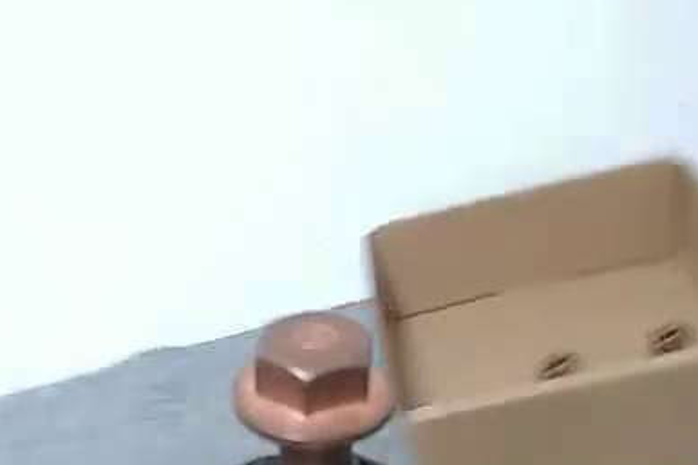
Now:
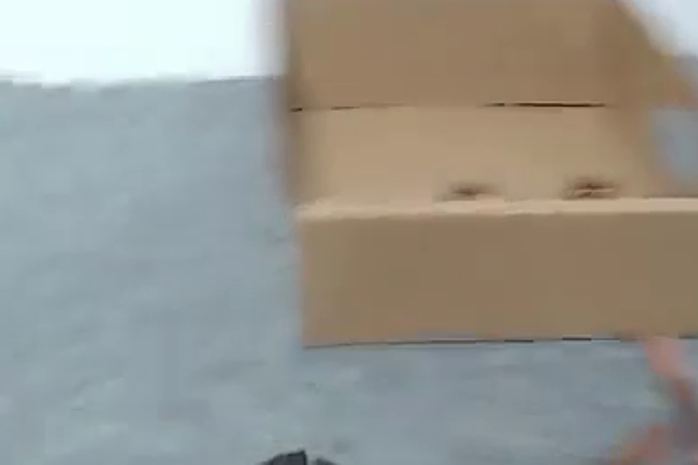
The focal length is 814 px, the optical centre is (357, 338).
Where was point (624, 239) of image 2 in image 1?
[689, 386]
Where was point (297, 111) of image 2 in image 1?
[400, 320]
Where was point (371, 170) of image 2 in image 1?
[471, 359]
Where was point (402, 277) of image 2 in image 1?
[501, 453]
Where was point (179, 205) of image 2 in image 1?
hidden
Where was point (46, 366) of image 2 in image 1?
out of view
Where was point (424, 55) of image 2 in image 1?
[500, 252]
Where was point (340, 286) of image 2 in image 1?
out of view
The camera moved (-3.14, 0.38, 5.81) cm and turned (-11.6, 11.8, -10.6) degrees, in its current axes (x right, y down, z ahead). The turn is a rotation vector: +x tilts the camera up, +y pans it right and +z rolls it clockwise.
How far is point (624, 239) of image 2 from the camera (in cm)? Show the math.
Same point in image 1: (689, 386)
Lens distortion: small
With the camera's turn undone = (689, 386) rotated by (11.6, -11.8, 10.6) degrees = (508, 265)
Parallax in x = 508 - 624 = -116 px
Pixels from centre = 508 - 357 = 151 px
Depth = (focal length * move right - pixels from centre * move ahead) / parallax = (814 * (-3.14) - 151 * 5.81) / (-116) = (-2555.96 - 877.31) / (-116) = -3433.27 / (-116) = 29.6 cm
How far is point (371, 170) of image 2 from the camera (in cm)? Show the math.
Same point in image 1: (471, 359)
Lens distortion: small
With the camera's turn undone = (471, 359) rotated by (11.6, -11.8, 10.6) degrees = (313, 199)
Parallax in x = 313 - 371 = -58 px
Pixels from centre = 313 - 357 = -44 px
Depth = (focal length * move right - pixels from centre * move ahead) / parallax = (814 * (-3.14) - (-44) * 5.81) / (-58) = (-2555.96 - (-255.64)) / (-58) = -2300.32 / (-58) = 39.7 cm
